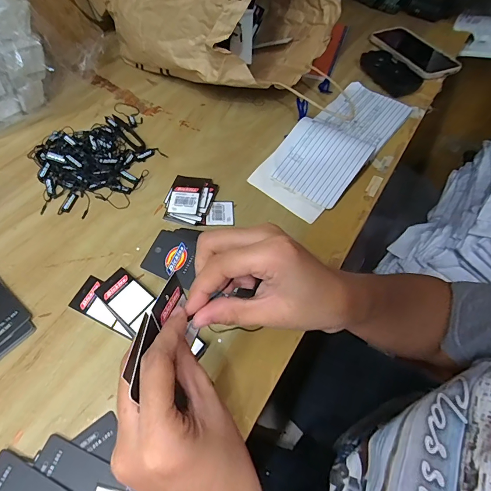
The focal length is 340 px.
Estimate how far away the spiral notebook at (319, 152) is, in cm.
46.8
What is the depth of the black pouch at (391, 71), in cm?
57.0
